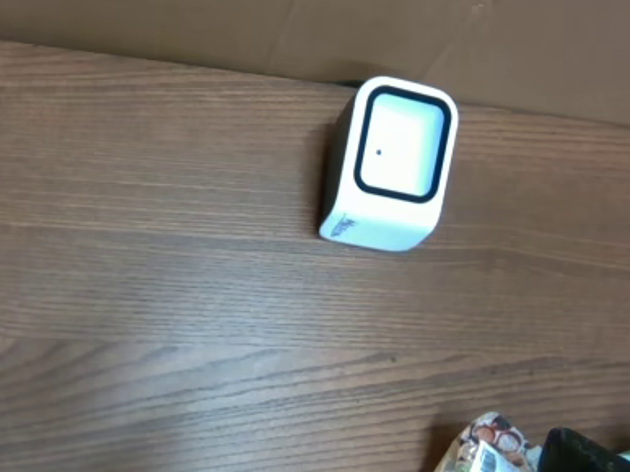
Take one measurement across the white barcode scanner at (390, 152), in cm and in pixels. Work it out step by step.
Real span ~ 13.8 cm
Endpoints: (371, 248), (405, 82)
Span in pixels = sqrt((405 - 371)**2 + (248 - 82)**2) = 169 px
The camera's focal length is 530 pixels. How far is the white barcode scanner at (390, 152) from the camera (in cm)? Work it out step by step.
Distance from the camera = focal length * real span / span in pixels = 530 * 13.8 / 169 = 43.3 cm
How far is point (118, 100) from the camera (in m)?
0.460
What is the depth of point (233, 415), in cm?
41.6
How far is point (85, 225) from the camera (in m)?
0.428
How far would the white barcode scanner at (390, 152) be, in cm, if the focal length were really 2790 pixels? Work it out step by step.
Distance from the camera = focal length * real span / span in pixels = 2790 * 13.8 / 169 = 227.8 cm
